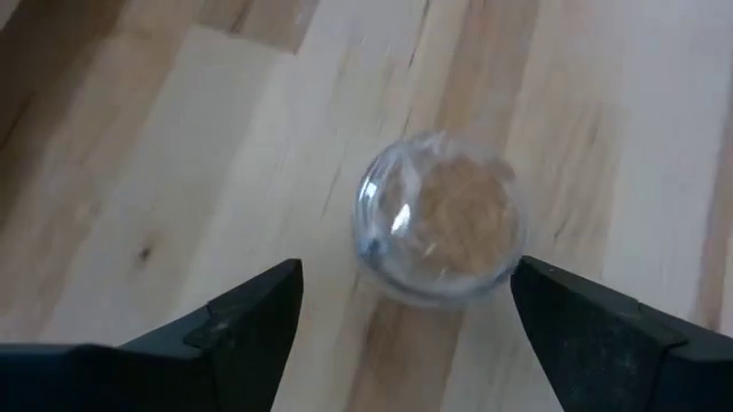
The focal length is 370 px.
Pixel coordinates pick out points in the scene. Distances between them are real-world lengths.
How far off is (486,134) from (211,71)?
0.107m

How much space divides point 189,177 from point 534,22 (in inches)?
5.89

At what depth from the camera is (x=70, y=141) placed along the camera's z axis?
13.2cm

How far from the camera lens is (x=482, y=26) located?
15.1cm

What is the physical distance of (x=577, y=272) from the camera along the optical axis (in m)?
0.131

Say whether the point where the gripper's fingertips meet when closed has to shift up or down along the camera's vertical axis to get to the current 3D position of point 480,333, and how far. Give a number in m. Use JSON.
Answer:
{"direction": "down", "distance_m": 0.023}

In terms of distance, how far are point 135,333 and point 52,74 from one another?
102 millimetres

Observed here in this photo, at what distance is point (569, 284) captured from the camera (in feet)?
0.270

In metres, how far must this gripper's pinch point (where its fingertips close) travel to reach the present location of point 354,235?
0.021

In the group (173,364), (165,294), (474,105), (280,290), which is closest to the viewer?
(173,364)

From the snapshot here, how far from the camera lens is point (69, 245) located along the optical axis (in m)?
0.124

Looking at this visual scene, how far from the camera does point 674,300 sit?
13.0 centimetres

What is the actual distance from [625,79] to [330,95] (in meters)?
0.119

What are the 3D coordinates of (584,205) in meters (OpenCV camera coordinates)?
(0.080, -0.001, 0.136)

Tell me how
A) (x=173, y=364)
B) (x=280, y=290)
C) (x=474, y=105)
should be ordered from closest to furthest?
(x=173, y=364)
(x=280, y=290)
(x=474, y=105)

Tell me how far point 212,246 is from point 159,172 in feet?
0.111

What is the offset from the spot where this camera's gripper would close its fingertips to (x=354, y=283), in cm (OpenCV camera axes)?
(-1.5, 0.6, 1.7)

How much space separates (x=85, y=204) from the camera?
5.03 inches

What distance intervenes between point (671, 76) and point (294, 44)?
15.3 cm

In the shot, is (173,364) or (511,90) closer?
(173,364)

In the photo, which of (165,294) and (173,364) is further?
(165,294)

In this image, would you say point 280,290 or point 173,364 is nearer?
point 173,364

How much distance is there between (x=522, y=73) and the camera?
0.482 ft

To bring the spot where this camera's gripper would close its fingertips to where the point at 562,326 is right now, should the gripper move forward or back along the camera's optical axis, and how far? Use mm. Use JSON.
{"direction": "back", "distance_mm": 29}

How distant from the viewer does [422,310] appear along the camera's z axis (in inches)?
4.94

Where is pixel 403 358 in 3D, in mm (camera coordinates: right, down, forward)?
(11, 50, 122)

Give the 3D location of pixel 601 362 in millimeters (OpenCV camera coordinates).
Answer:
(44, 29, 69)
